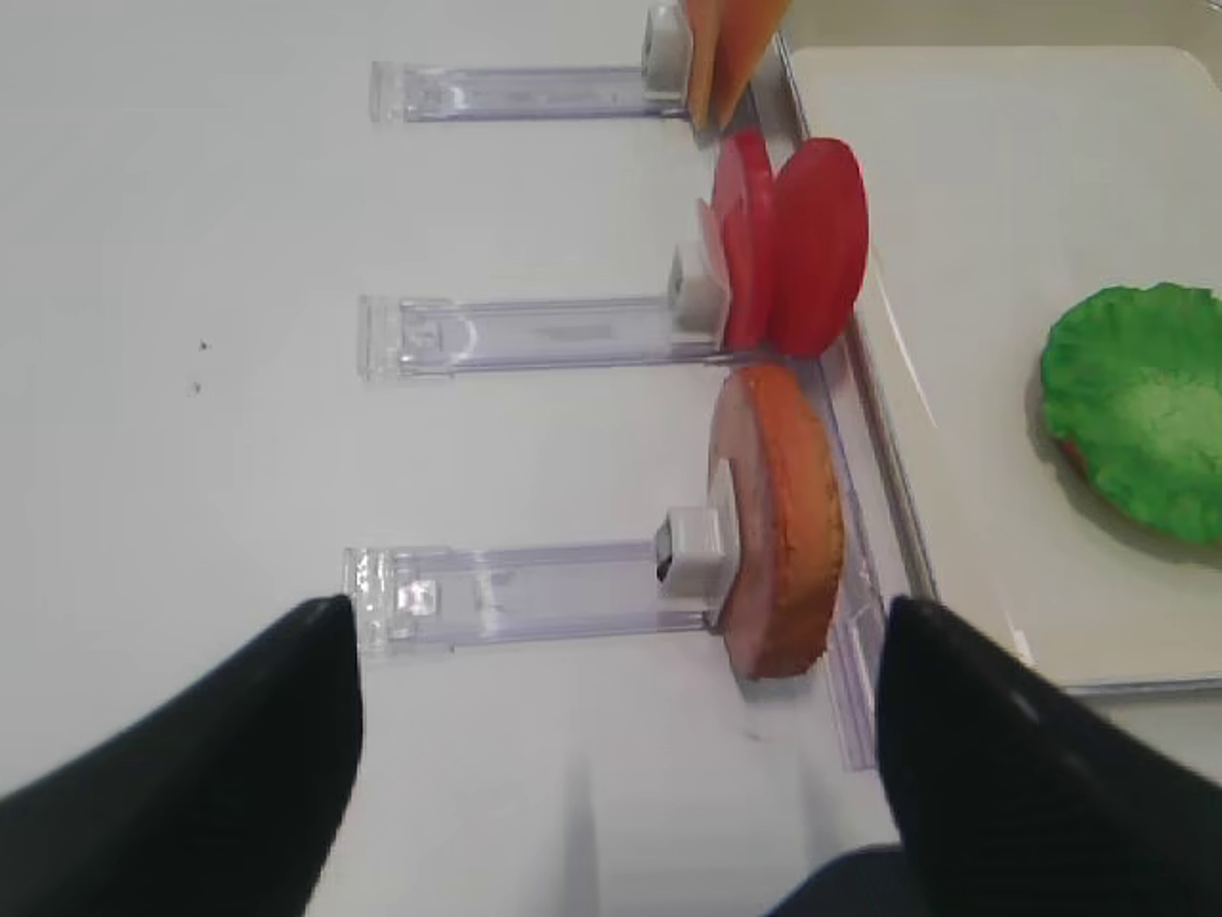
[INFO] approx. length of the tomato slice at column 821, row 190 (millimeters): 78
